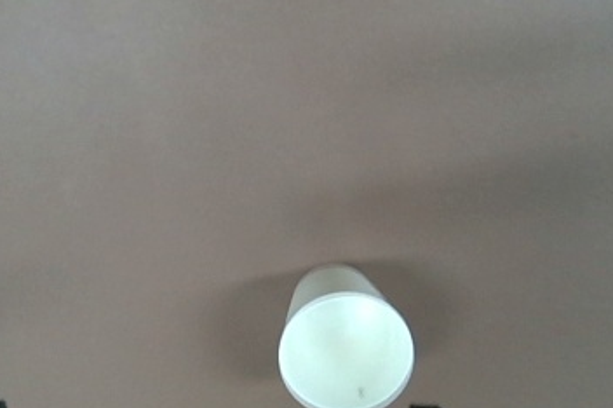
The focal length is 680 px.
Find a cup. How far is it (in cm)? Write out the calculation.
Location: (345, 347)
Edges: (293, 394), (386, 302)
Span in the image = √((386 − 293)² + (394 − 302)²) = 131 px
Actual span ≈ 7.7 cm
Depth = focal length × actual span ÷ span in the image = 680 × 7.7 ÷ 131 = 40.0 cm
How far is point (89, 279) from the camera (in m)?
0.47
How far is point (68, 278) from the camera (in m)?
0.48
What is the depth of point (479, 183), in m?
0.45
